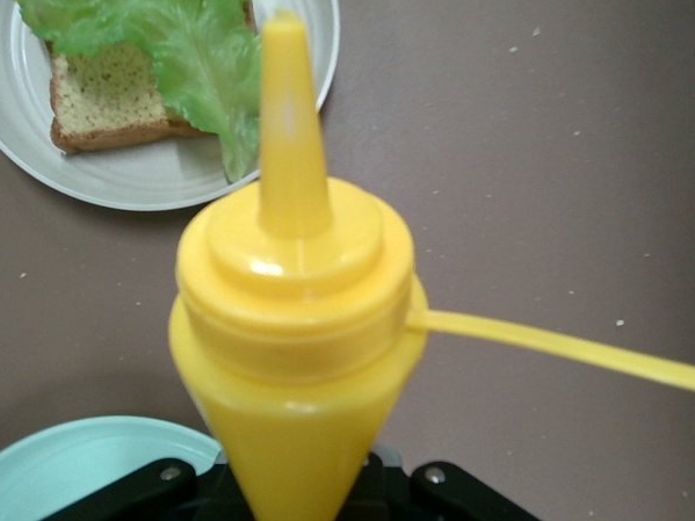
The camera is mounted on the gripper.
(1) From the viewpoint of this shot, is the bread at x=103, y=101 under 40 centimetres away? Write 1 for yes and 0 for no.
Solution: 1
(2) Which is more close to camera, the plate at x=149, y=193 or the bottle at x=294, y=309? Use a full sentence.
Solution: When the plate at x=149, y=193 and the bottle at x=294, y=309 are compared by distance to the camera, the closer is the bottle.
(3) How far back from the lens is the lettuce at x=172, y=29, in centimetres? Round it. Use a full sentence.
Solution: The distance from the camera to the lettuce at x=172, y=29 is 22 centimetres.
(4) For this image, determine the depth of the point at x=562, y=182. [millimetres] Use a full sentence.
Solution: In this image, the depth of the point at x=562, y=182 is roughly 278 millimetres.
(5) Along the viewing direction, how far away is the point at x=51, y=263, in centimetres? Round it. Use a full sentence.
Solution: From where the picture was taken, the point at x=51, y=263 is about 25 centimetres away.
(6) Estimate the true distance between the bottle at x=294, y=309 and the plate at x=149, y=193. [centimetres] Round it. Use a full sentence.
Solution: The estimated distance from the plate at x=149, y=193 to the bottle at x=294, y=309 is 20 centimetres.
